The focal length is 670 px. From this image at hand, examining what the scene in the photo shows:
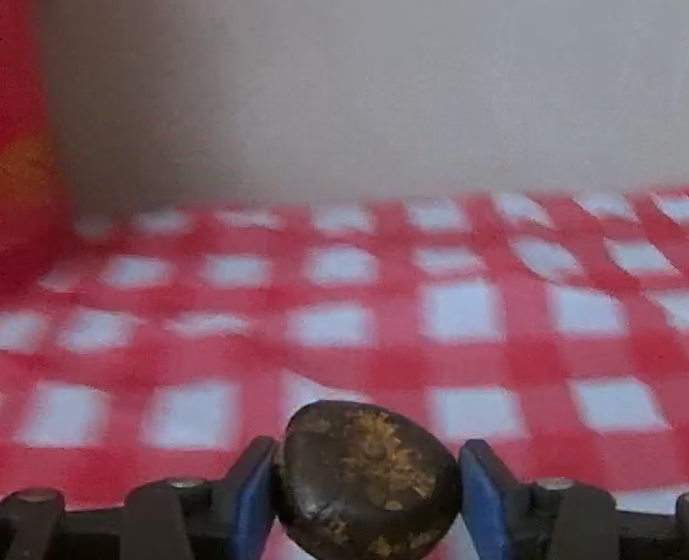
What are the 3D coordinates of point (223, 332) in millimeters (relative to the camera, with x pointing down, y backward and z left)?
(24, -306, 55)

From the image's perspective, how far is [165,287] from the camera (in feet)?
1.154

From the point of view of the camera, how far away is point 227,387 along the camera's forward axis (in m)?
0.270

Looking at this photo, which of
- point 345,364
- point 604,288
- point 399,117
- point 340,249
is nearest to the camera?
point 345,364

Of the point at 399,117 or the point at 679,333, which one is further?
the point at 399,117

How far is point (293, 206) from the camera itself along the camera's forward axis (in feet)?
1.502

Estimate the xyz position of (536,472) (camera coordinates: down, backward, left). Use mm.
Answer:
(66, -222, -66)

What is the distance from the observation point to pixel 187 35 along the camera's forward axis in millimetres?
408

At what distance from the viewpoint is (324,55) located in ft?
1.358

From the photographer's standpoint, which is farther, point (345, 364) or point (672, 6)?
point (672, 6)

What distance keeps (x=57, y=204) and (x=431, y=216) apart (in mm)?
226

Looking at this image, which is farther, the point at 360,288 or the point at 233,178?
the point at 233,178

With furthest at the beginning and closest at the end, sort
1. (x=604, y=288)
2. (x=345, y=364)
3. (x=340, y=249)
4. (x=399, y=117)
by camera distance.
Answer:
(x=399, y=117) > (x=340, y=249) > (x=604, y=288) > (x=345, y=364)

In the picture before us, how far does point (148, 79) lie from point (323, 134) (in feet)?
0.401

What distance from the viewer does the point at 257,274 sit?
0.359 meters

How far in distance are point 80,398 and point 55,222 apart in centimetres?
13.7

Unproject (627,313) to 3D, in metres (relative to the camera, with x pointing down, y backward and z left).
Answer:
(0.015, -0.297, -0.131)

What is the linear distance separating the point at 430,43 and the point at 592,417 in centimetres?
26.3

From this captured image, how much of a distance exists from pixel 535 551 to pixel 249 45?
38.3 centimetres

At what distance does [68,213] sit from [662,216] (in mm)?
368

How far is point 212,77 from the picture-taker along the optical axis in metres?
0.421

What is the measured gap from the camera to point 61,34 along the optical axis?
40.7 cm

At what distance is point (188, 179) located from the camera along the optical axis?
451 mm
